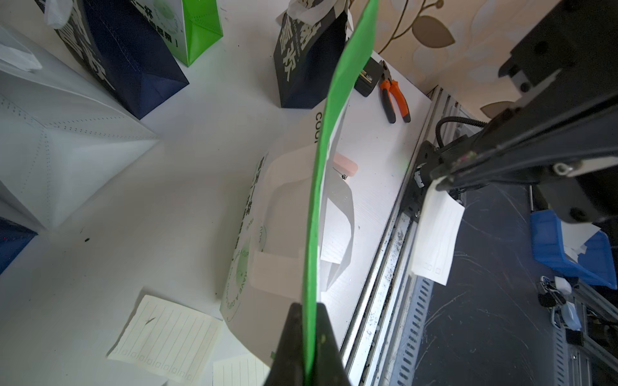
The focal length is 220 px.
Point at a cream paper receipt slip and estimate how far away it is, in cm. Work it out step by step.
Position in the image: (168, 338)
Edge pixels: (127, 325), (209, 354)
Apparent span = sqrt((209 - 127)^2 + (354 - 325)^2) = 87 px
Physical span: about 10.1 cm
Distance from the camera = focal length * physical span / apparent span = 220 * 10.1 / 87 = 25.5 cm
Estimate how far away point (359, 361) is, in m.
0.328
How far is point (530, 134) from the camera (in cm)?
10.3
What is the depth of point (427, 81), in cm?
63.0
